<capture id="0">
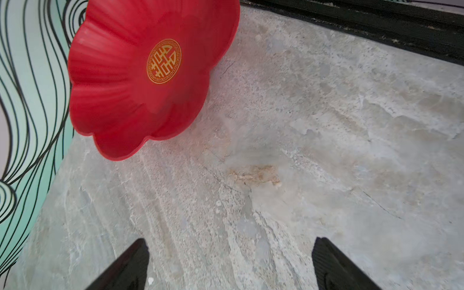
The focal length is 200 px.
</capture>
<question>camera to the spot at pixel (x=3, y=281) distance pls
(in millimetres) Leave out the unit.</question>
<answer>382</answer>
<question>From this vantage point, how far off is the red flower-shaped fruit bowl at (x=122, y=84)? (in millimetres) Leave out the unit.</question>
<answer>289</answer>
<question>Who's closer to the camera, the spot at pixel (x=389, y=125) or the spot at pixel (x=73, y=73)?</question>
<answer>spot at pixel (x=389, y=125)</answer>
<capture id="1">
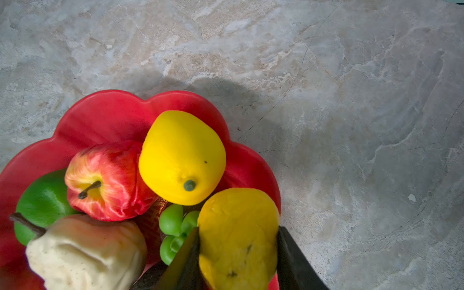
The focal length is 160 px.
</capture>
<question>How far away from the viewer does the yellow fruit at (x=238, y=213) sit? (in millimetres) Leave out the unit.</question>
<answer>85</answer>
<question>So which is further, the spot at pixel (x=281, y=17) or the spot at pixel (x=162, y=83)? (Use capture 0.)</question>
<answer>spot at pixel (x=162, y=83)</answer>
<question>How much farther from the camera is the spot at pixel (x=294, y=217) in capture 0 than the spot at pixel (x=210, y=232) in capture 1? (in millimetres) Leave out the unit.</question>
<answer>97</answer>
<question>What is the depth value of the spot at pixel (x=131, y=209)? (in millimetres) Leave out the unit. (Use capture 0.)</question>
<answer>261</answer>
